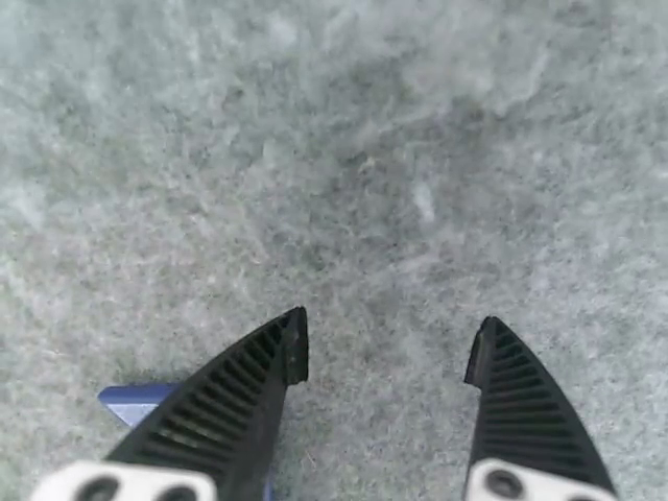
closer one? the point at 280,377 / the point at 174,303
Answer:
point at 280,377
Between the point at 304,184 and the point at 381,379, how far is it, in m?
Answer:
0.062
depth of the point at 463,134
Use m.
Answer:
0.125
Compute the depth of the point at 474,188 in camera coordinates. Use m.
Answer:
0.129
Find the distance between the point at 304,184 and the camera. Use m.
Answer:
0.128
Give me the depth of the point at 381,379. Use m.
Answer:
0.141
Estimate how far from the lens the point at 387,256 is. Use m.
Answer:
0.133
